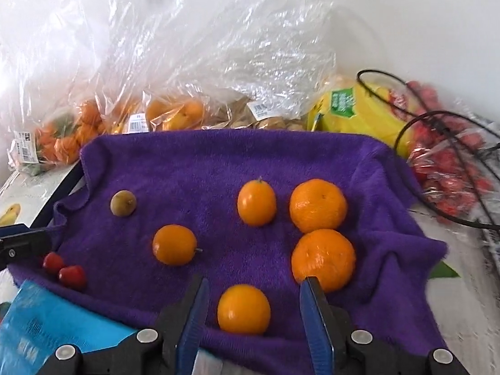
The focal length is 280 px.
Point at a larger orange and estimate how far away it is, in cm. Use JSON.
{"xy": [322, 260], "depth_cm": 17.1}
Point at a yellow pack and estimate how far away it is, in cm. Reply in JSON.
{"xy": [357, 113], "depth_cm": 27.0}
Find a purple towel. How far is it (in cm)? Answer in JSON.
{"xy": [203, 158], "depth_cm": 30.0}
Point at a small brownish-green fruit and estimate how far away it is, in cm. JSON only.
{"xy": [123, 203], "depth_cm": 25.0}
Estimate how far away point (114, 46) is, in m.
0.258
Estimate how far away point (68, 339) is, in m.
0.120
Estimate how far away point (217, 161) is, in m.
0.297
